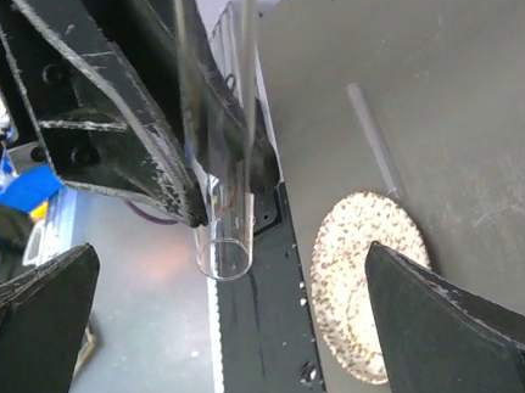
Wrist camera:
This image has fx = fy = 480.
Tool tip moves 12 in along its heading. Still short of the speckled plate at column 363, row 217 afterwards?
no
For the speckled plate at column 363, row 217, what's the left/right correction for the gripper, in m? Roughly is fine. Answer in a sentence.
I need to move sideways to line up with the speckled plate at column 363, row 217, and the move is 0.12 m to the right.
